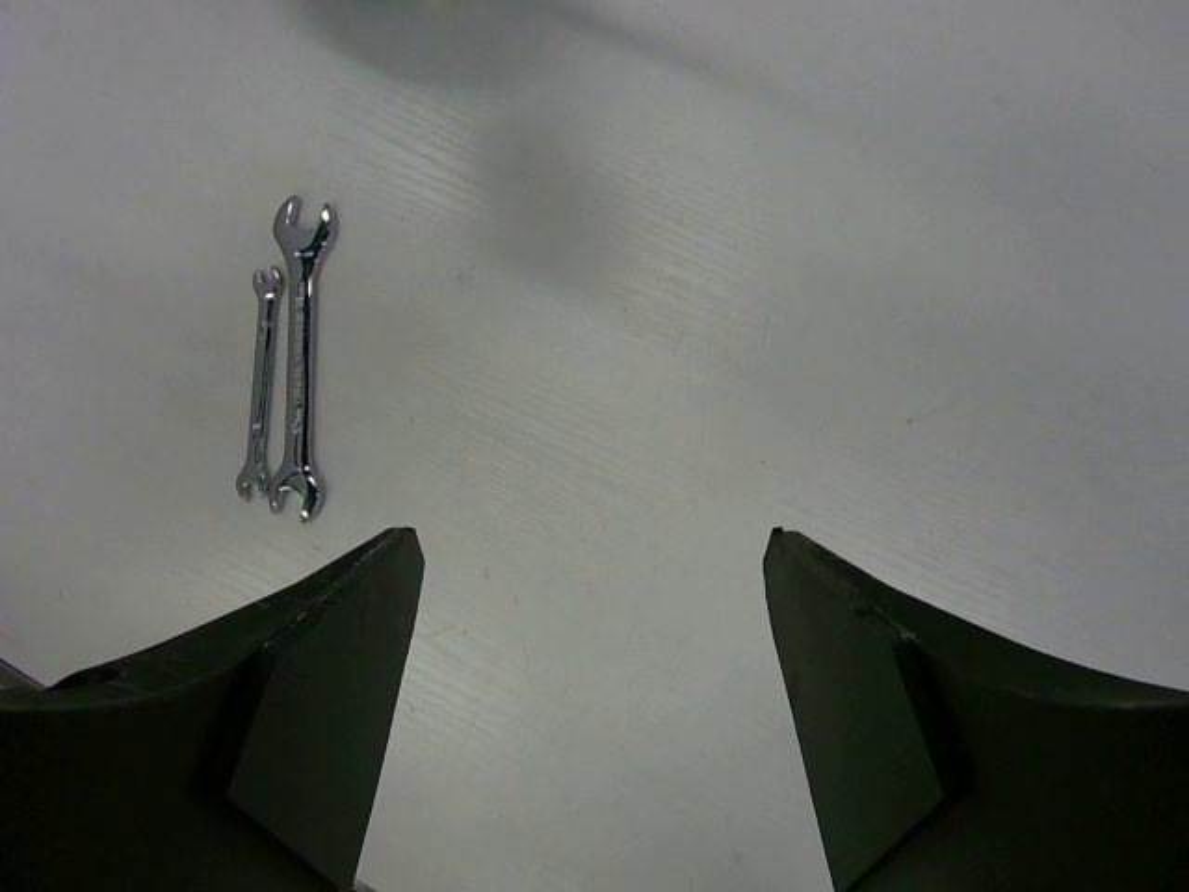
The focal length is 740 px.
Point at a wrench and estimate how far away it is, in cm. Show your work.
Position in the image: (303, 246)
Edges: (289, 490), (305, 229)
Apparent size = √((305 - 289)² + (490 - 229)²) = 261 px
Physical size ≈ 12.1 cm
Distance = focal length · physical size / apparent size = 740 · 12.1 / 261 = 34.3 cm
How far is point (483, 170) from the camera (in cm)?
33.2
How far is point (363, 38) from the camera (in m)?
0.343
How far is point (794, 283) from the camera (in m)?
0.312
